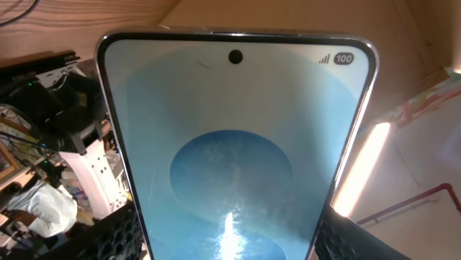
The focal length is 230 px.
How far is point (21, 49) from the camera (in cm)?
36.5
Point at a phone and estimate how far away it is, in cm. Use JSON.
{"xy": [235, 105], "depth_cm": 6.6}
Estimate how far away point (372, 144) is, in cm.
251.3
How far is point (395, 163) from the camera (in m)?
2.56
